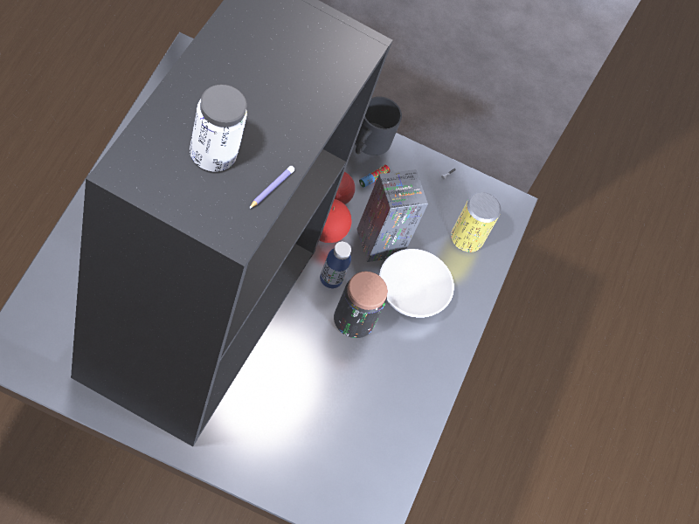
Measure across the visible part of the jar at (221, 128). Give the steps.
Physical span ≈ 6.4 cm
Edges: (194, 123), (242, 132)
Span in the image = √((242 - 194)² + (132 - 123)²) = 49 px
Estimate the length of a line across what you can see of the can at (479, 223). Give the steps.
Physical span ≈ 6.2 cm
Edges: (461, 214), (490, 229)
Span in the image = √((490 - 461)² + (229 - 214)²) = 33 px
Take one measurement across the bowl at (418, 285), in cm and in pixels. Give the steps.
Physical span ≈ 13.1 cm
Edges: (407, 249), (428, 315)
Span in the image = √((428 - 407)² + (315 - 249)²) = 69 px
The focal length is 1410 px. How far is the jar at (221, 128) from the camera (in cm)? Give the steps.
Depth = focal length · physical span / span in the image = 1410 · 6.4 / 49 = 184.2 cm
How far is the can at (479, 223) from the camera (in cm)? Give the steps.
Depth = focal length · physical span / span in the image = 1410 · 6.2 / 33 = 264.9 cm
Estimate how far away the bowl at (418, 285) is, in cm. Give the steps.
Depth = focal length · physical span / span in the image = 1410 · 13.1 / 69 = 267.7 cm
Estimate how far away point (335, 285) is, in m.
2.60
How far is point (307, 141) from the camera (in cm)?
197.2
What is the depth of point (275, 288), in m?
2.57
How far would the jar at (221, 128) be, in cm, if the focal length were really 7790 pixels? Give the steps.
Depth = focal length · physical span / span in the image = 7790 · 6.4 / 49 = 1017.5 cm
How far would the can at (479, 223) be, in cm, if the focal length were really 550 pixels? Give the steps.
Depth = focal length · physical span / span in the image = 550 · 6.2 / 33 = 103.3 cm
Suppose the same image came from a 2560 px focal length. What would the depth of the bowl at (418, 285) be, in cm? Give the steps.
Depth = focal length · physical span / span in the image = 2560 · 13.1 / 69 = 486.0 cm
